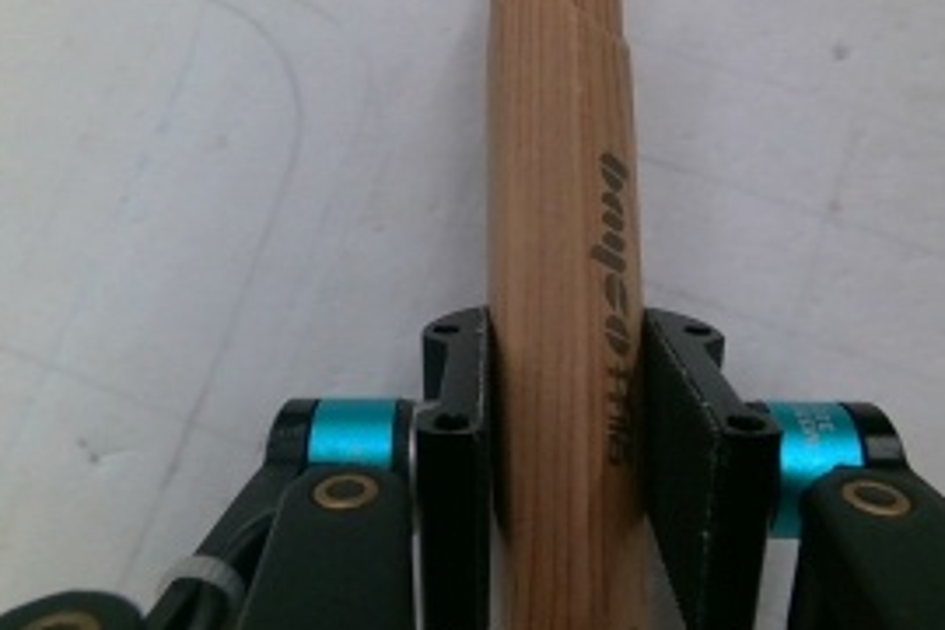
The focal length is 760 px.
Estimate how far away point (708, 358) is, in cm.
8.1
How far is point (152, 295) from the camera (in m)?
0.12
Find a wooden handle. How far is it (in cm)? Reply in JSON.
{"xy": [561, 215], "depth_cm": 8.3}
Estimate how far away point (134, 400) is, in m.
0.12
